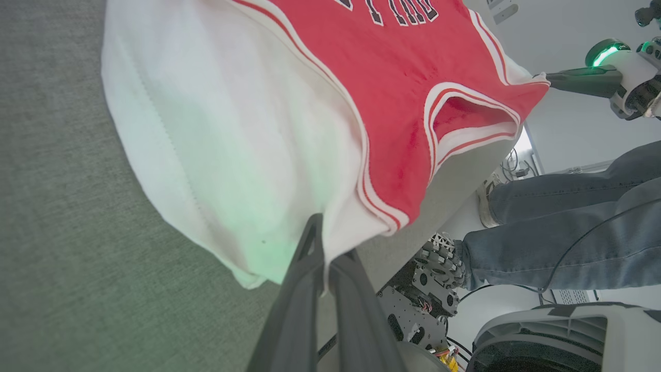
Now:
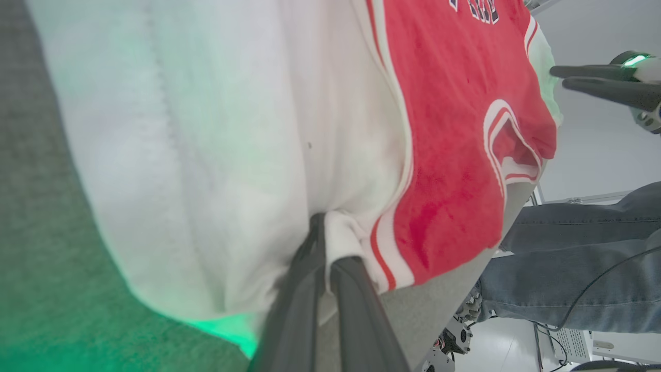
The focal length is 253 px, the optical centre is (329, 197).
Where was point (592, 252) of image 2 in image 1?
[567, 217]
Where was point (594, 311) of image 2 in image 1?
[573, 270]
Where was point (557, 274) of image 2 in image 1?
[537, 240]
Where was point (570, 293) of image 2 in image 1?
[550, 256]
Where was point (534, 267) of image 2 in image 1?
[517, 236]
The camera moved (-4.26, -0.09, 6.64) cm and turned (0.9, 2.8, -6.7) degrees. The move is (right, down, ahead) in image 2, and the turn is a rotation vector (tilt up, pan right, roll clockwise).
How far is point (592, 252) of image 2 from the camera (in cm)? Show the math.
Match in image 1: (567, 217)
Lens distortion: too large to triangulate
Estimated depth ≈ 45.0 cm
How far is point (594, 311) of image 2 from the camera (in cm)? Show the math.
Match in image 1: (573, 270)
Lens distortion: too large to triangulate
Estimated depth ≈ 42.6 cm
